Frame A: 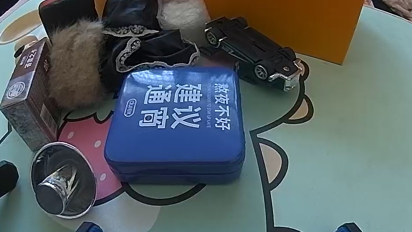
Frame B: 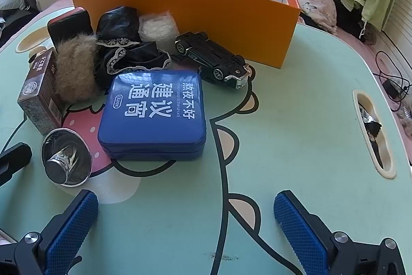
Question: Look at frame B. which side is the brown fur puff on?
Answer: left

